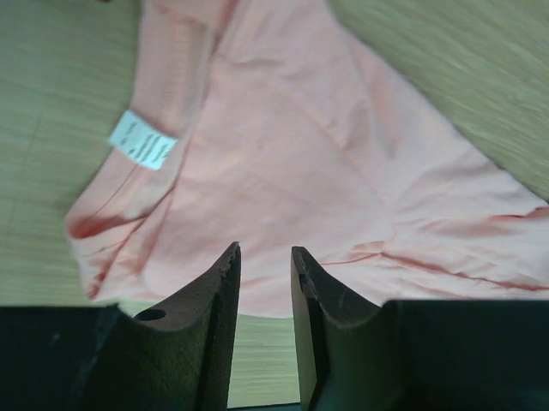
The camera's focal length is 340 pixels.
Which way, left or right, should the robot turn its wrist to bring the small white tag @ (134, 137) to the middle of the picture? Format: JSON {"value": "left"}
If I widen the canvas only on the side opposite where the small white tag @ (134, 137) lies relative to the gripper, do I extend the right or left edge? Format: JSON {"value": "right"}
